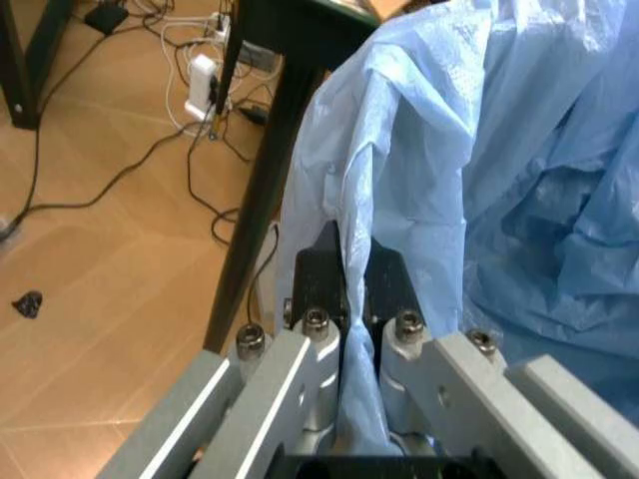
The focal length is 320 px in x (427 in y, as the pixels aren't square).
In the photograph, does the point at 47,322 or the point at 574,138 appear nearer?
the point at 574,138

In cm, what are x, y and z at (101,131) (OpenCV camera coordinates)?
(-70.1, -27.1, 103.8)

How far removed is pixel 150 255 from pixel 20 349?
0.309 meters

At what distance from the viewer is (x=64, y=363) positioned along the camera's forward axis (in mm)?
719

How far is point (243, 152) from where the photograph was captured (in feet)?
4.041

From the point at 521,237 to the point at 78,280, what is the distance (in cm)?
95.8

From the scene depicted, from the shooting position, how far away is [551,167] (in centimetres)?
15.8

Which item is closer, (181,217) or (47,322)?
(47,322)

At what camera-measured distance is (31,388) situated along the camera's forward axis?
67.9 centimetres

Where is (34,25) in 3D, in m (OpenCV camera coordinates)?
(-1.017, -0.586, 1.153)

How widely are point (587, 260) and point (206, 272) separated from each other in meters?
0.915

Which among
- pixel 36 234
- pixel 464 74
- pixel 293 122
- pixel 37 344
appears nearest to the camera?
pixel 464 74

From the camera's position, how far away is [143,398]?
0.744 metres

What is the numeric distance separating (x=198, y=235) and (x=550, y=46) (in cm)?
97.9

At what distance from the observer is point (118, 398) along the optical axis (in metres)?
0.726

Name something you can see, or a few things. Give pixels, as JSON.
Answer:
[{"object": "bag", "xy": [479, 150]}]

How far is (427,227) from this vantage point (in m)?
0.137

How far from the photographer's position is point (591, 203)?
0.154m
